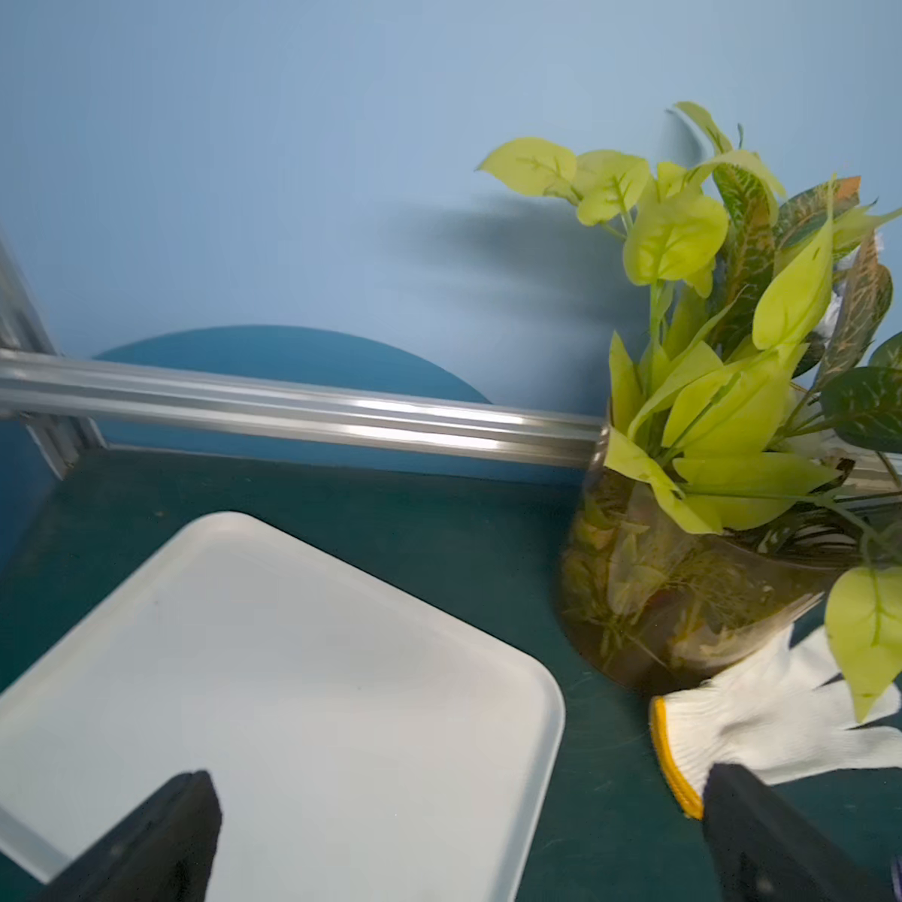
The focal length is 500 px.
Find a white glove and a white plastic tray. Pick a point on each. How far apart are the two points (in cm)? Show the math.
White glove: at (768, 718), depth ≈ 33.6 cm
White plastic tray: at (367, 724), depth ≈ 31.3 cm
Gap across the image ≈ 26.2 cm
Depth gap = 33.6 − 31.3 = 2.3 cm
Total distance = √(gap across the image² + depth gap²) = √(26.2² + 2.3²) = 26.3 cm
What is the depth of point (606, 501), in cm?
29.3
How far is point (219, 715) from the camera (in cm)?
30.6
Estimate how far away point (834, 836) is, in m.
0.301
